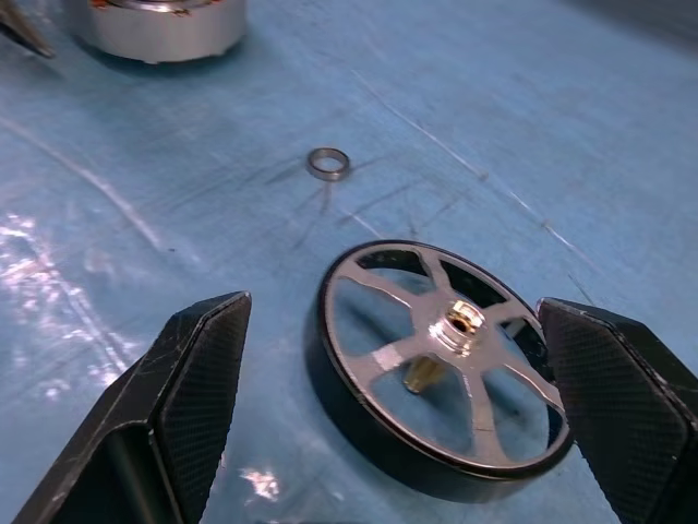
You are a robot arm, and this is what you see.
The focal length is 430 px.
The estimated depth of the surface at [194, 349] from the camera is 2.8 inches.
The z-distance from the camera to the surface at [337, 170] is 7.8 inches.
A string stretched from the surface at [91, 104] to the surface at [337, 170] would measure 4.8 inches.
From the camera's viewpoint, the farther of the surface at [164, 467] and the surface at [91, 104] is the surface at [91, 104].
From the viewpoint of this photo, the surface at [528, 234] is 7.7 inches away.
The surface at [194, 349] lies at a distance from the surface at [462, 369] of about 3.0 inches.
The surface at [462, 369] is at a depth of 4.7 inches.
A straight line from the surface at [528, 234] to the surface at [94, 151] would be 7.7 inches long.
